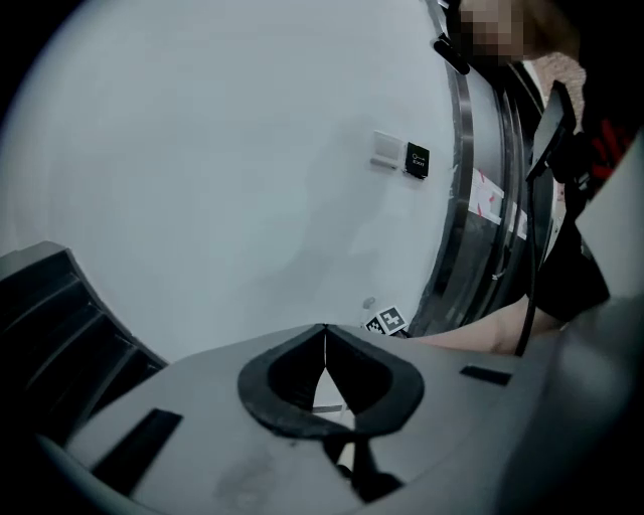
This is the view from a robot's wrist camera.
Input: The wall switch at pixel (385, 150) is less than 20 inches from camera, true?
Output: Yes.
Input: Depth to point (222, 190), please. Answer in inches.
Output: Approx. 13.0 inches.
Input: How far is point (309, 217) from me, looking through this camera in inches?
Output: Approx. 15.1 inches.
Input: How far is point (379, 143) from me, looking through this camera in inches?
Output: Approx. 13.6 inches.
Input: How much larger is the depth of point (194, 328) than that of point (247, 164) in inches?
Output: Approx. 3.8 inches.
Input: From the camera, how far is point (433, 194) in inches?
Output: Approx. 16.0 inches.
